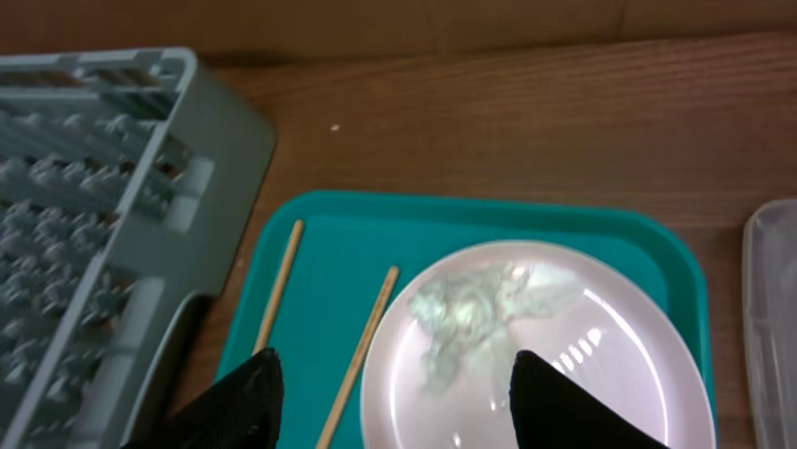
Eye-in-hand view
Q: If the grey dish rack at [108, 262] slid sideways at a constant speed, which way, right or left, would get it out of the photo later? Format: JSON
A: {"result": "right"}
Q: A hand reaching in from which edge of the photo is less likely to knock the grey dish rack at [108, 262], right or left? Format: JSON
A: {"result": "right"}
